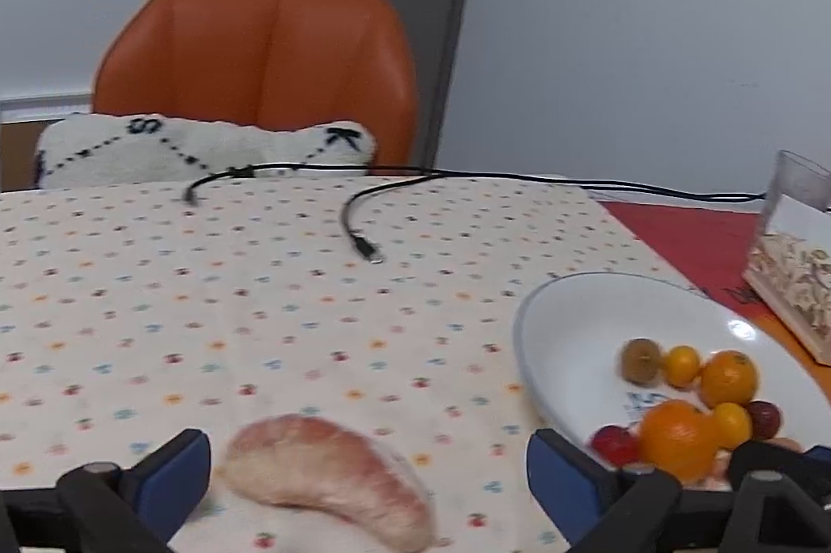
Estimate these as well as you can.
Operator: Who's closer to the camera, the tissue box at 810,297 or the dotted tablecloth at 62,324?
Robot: the dotted tablecloth
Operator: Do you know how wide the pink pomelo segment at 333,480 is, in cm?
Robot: 3.6 centimeters
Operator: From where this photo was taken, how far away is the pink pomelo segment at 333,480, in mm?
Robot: 226 millimeters
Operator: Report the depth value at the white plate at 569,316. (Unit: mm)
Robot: 334 millimeters
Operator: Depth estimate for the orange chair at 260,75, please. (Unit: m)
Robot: 0.839 meters
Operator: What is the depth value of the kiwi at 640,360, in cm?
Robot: 30.9 centimeters
